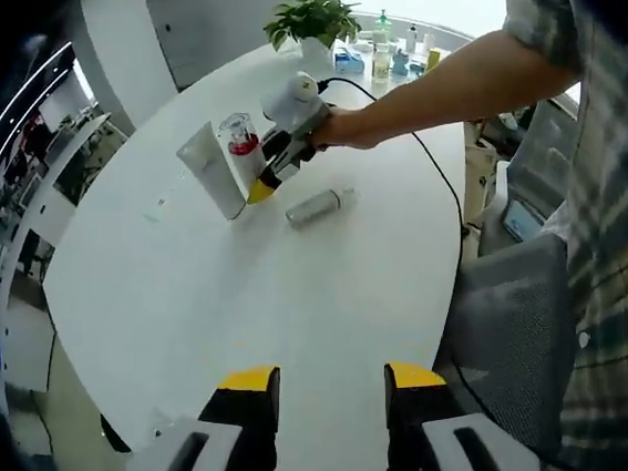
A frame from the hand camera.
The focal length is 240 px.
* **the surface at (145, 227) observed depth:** 418 mm
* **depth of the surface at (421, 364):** 253 mm
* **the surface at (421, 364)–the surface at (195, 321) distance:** 336 mm
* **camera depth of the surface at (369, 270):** 328 mm
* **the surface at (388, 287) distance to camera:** 312 mm
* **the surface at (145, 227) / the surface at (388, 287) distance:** 498 mm
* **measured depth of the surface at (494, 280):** 244 mm
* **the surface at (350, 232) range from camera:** 363 mm
